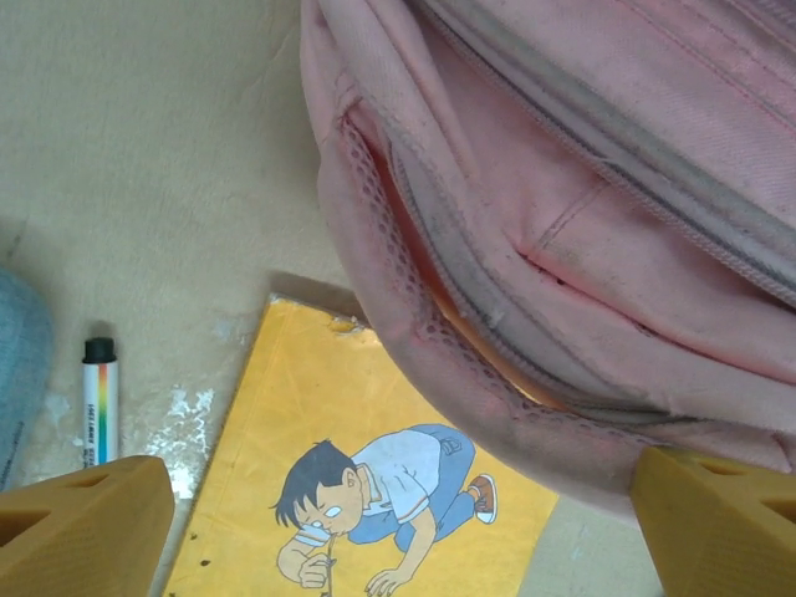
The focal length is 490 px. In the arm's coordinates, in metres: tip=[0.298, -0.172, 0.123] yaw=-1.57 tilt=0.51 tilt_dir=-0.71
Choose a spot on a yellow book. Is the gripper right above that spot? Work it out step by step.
Yellow book: pixel (285, 460)
Spot straight below the gripper: (310, 367)
Error right in the picture: about -0.010 m
Error up in the picture: about -0.035 m
Picture right, in the arm's axes = (cos(yaw), sin(yaw)) = (cos(-1.57), sin(-1.57)) = (0.001, -1.000)
Picture up, in the arm's axes = (-sin(yaw), cos(yaw)) = (1.000, 0.001)
Move = error right * picture right + error up * picture up = -0.010 * (0.001, -1.000) + (-0.035) * (1.000, 0.001) = (-0.035, 0.010) m
New position = tip + move = (0.298, -0.172) + (-0.035, 0.010) = (0.263, -0.162) m
Length of the move = sqrt((-0.035)^2 + 0.010^2) = 0.036 m
Lined up (within 0.02 m)? 0.036 >= 0.02, so no
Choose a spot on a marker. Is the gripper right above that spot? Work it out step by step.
Marker: pixel (100, 404)
Spot straight below the gripper: (310, 367)
Error right in the picture: about -0.073 m
Error up in the picture: about -0.011 m
Picture right, in the arm's axes = (cos(yaw), sin(yaw)) = (cos(-1.57), sin(-1.57)) = (0.001, -1.000)
Picture up, in the arm's axes = (-sin(yaw), cos(yaw)) = (1.000, 0.001)
Move = error right * picture right + error up * picture up = -0.073 * (0.001, -1.000) + (-0.011) * (1.000, 0.001) = (-0.011, 0.073) m
New position = tip + move = (0.298, -0.172) + (-0.011, 0.073) = (0.287, -0.099) m
Length of the move = sqrt((-0.011)^2 + 0.073^2) = 0.074 m
Lined up (within 0.02 m)? 0.074 >= 0.02, so no
